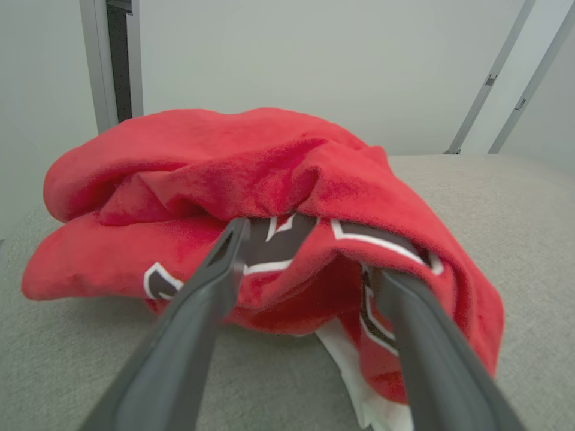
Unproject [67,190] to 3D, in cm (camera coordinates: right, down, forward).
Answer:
(-11.7, -1.3, 16.1)

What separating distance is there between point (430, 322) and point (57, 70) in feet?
1.939

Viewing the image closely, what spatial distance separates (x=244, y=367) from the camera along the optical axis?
0.492ft

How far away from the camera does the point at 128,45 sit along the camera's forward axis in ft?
1.544

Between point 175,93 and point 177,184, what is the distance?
505mm

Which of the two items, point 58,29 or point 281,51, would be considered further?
point 281,51

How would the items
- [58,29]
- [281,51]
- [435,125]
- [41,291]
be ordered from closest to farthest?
[41,291] → [58,29] → [281,51] → [435,125]

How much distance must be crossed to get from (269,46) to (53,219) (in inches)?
19.45

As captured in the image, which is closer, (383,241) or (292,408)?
(383,241)

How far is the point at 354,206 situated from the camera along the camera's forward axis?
8.5 centimetres

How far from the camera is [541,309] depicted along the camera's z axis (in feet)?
0.651

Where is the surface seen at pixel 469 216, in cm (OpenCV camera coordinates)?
(18.9, 0.2, 29.1)

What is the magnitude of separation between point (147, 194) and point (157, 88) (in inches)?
18.96

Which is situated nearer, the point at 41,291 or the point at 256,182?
the point at 256,182

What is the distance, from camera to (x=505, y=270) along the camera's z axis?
22.9cm

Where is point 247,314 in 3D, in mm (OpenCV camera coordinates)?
(-17, 41, 123)

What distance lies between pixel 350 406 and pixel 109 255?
5.07 inches

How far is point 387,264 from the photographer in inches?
3.01

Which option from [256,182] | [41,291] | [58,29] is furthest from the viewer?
[58,29]

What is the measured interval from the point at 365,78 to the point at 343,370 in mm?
743

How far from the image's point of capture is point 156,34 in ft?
1.574

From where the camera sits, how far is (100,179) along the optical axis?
146 mm

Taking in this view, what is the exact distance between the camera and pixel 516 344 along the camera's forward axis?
0.171m
